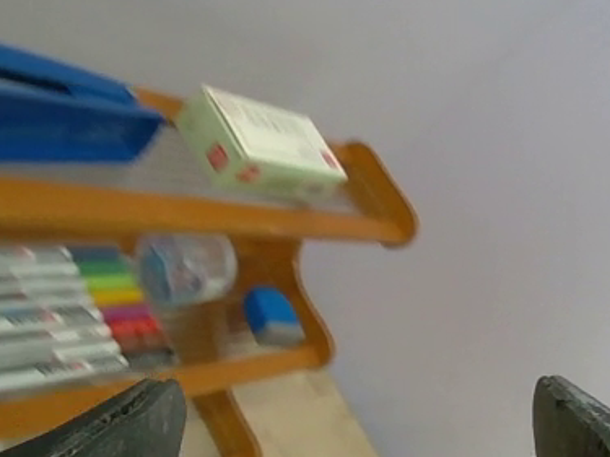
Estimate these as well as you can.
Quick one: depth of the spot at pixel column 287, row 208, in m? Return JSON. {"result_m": 0.470}
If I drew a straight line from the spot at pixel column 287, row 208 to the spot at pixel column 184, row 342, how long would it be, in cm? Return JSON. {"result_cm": 13.7}
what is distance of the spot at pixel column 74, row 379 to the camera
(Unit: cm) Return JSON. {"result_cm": 42.6}
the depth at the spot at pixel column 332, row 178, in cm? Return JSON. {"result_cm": 49.1}
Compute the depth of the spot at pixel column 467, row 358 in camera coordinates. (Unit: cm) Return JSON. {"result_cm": 85.6}
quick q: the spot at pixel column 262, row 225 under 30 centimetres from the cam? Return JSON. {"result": false}
